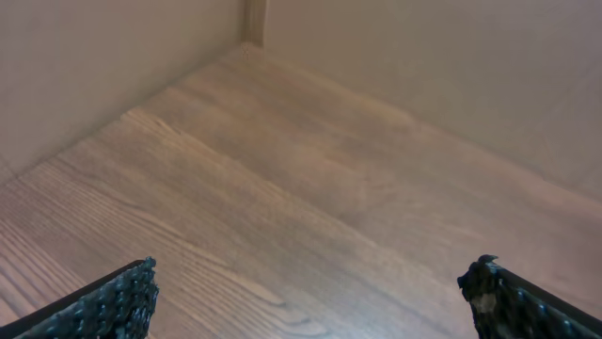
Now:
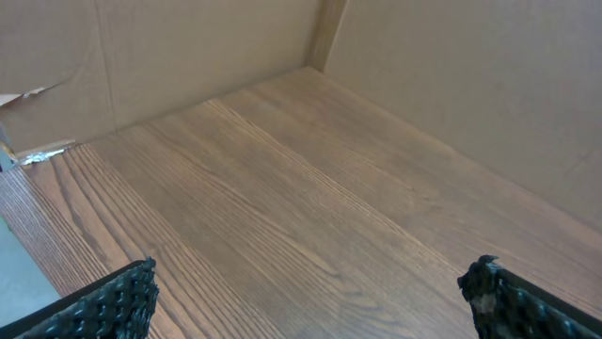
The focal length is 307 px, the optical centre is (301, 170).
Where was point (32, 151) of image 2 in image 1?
out of view
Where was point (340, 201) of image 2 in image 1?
[285, 210]
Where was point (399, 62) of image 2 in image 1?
[340, 27]
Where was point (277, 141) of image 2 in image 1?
[211, 149]
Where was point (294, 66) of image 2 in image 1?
[228, 44]
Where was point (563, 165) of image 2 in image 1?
[524, 122]
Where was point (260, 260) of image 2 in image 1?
[195, 305]
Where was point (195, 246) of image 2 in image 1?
hidden
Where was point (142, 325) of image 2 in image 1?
on the gripper
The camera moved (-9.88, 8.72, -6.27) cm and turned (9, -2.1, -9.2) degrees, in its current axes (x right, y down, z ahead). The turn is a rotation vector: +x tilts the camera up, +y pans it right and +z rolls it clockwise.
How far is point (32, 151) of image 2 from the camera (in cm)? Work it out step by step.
Match in image 1: out of view, so can't triangulate
Depth by eye ≈ 47.6 cm
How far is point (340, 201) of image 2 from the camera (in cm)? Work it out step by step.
Match in image 1: (285, 210)
Lens distortion: small
Corrected for the turn = (285, 210) rotated by (-9, 2.1, 9.2) degrees = (286, 258)
Disparity in y = 258 - 201 = 57 px
Pixels from centre = 258 - 170 = 88 px
Depth = (focal length · move down - pixels from centre · move ahead) / disparity = (307 · 8.72 - 88 · (-6.27)) / 57 = (2677.04 - (-551.76)) / 57 = 3228.8 / 57 = 56.6 cm
